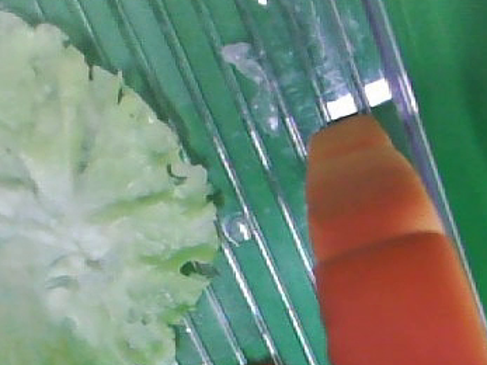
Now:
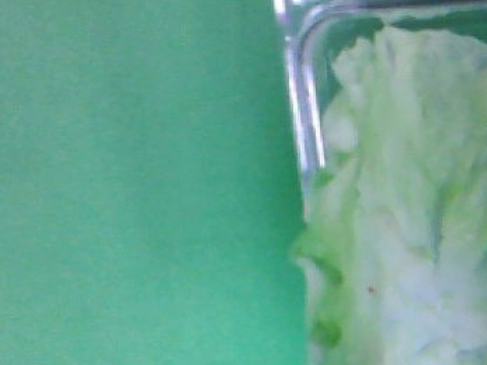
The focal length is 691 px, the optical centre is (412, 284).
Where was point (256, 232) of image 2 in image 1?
out of view
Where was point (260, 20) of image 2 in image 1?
out of view
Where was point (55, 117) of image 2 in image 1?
out of view
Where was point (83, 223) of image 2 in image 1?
out of view
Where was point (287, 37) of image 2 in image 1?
out of view
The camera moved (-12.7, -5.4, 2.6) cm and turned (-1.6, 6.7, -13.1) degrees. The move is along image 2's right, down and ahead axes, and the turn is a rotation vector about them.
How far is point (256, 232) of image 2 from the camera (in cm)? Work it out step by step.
In image 1: out of view, so can't triangulate
Estimated depth ≈ 16.8 cm
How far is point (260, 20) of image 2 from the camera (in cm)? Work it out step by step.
In image 1: out of view, so can't triangulate
Estimated depth ≈ 14.9 cm
